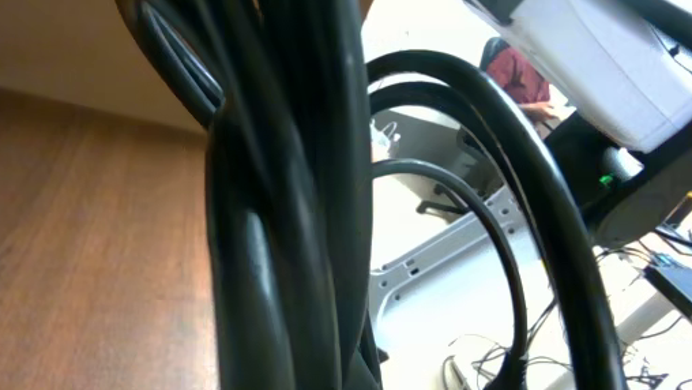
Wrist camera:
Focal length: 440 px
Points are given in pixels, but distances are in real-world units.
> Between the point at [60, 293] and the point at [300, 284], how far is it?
53.2 cm
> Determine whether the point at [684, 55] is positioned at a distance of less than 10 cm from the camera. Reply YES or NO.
NO
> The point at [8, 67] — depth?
71.5 cm
